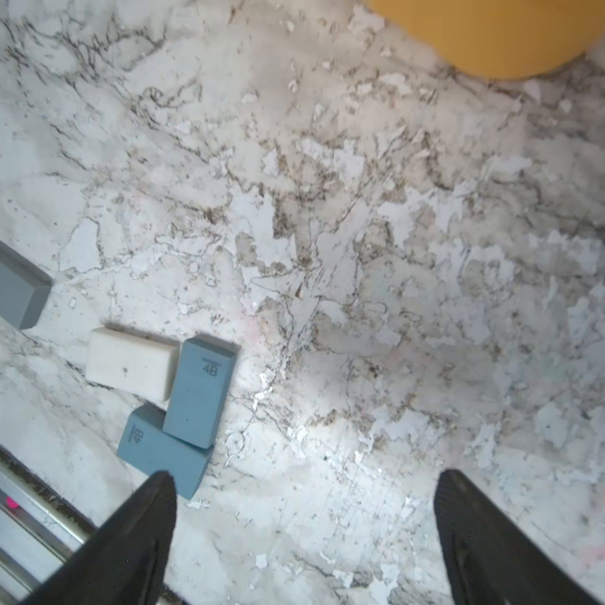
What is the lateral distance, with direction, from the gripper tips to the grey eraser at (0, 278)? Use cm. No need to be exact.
15 centimeters left
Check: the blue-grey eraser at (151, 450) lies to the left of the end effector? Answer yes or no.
yes
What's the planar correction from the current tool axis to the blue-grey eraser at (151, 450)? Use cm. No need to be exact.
7 centimeters left; 5 centimeters down
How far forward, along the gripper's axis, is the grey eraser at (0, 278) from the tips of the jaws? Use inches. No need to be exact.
4 inches
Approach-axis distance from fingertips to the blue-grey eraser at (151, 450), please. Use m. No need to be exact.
0.06 meters
